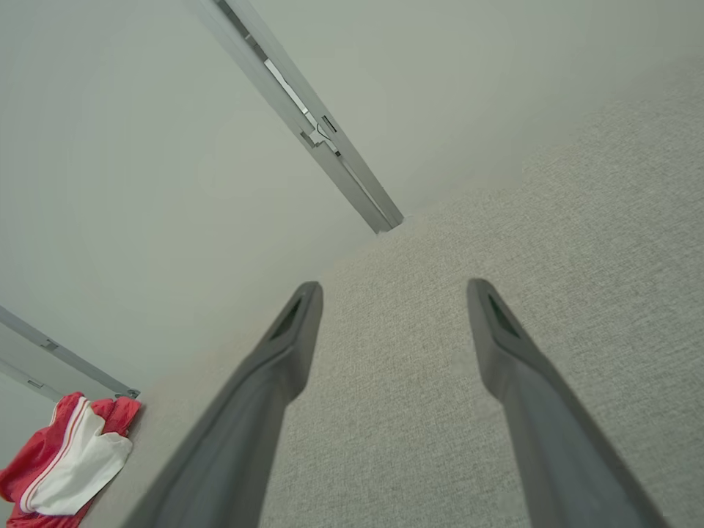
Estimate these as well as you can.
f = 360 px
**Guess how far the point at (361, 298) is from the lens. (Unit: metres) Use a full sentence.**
The distance from the camera to the point at (361, 298) is 0.380 m.

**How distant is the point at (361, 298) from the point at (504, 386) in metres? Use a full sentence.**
Measured point to point, the point at (504, 386) and the point at (361, 298) are 0.300 m apart.

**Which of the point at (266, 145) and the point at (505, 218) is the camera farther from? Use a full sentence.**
Out of the point at (266, 145) and the point at (505, 218), the one further from the camera is the point at (266, 145).

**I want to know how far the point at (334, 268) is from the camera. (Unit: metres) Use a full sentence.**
From where the picture was taken, the point at (334, 268) is about 0.504 m away.

